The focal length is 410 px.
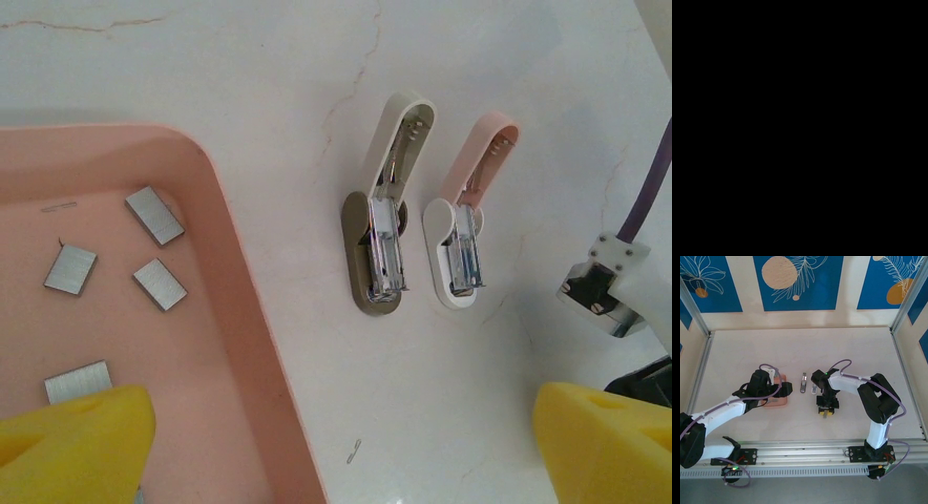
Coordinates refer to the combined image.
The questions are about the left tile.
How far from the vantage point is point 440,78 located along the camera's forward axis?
0.31 meters

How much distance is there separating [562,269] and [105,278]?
1.008 ft

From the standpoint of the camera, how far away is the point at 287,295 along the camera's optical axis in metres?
0.20

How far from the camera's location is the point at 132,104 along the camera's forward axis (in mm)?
195

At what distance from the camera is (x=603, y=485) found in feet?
0.23

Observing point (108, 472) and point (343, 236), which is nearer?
point (108, 472)

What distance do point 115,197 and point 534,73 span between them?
0.37 meters

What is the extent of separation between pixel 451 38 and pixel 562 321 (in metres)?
0.24

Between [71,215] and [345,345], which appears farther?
[345,345]

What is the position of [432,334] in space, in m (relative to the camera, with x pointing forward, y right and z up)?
(0.240, 0.056, -0.048)

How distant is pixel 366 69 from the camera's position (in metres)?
0.28

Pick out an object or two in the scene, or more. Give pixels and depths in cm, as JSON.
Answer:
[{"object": "salmon-pink tray", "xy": [226, 273], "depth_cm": 16.6}, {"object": "stapler", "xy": [383, 232], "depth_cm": 21.8}]

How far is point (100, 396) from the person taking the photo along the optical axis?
0.08m

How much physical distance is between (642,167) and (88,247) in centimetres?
50.8

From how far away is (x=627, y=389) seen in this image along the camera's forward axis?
0.658ft

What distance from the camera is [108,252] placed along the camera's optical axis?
17.2cm

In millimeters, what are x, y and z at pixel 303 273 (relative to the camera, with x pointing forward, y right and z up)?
(213, -17, -11)

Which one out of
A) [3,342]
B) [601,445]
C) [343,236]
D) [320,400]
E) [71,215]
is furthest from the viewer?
[343,236]
